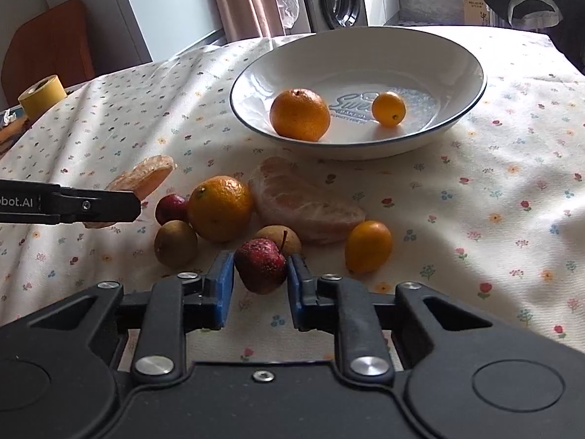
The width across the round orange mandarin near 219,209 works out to 3.8 centimetres.
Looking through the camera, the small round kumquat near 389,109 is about 25.0 centimetres away.
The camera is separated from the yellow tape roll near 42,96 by 49.8 centimetres.
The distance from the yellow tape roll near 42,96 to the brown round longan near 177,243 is 45.0 centimetres.
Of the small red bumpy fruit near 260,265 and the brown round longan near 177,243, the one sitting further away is the brown round longan.
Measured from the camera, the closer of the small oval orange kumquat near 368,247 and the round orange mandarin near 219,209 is the small oval orange kumquat.
